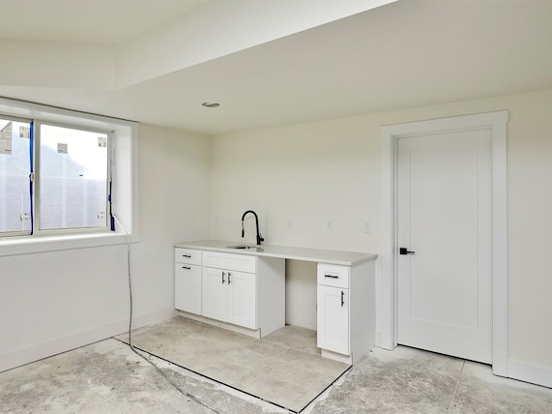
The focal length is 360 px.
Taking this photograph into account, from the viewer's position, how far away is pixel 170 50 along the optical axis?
90.8 inches

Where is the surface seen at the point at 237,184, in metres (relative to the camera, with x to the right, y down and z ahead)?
(-0.48, -0.28, 4.43)

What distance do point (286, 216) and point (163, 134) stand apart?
166cm

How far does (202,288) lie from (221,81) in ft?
7.48

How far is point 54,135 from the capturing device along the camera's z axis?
337cm

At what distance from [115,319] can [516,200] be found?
12.2ft

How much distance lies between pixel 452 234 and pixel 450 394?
49.6 inches

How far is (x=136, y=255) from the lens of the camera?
3793 mm

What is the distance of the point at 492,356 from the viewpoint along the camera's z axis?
115 inches

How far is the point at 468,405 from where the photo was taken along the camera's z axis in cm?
242

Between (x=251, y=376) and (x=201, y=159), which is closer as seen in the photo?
(x=251, y=376)

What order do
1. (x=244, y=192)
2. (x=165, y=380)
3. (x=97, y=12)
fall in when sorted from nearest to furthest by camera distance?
(x=97, y=12) < (x=165, y=380) < (x=244, y=192)

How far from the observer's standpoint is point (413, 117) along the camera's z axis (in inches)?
127

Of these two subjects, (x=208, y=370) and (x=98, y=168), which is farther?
(x=98, y=168)

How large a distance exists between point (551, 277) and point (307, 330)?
84.2 inches

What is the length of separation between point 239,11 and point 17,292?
2.77 meters

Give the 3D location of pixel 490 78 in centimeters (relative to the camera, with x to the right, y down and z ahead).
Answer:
(143, -86, 247)

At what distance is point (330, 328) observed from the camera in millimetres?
3043

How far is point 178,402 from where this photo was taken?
2.40m

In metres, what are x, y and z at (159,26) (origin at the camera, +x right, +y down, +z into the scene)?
(-0.78, -1.20, 2.37)

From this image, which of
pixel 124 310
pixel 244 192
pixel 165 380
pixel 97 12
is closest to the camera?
pixel 97 12

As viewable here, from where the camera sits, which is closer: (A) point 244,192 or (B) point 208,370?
(B) point 208,370

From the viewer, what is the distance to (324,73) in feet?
7.64
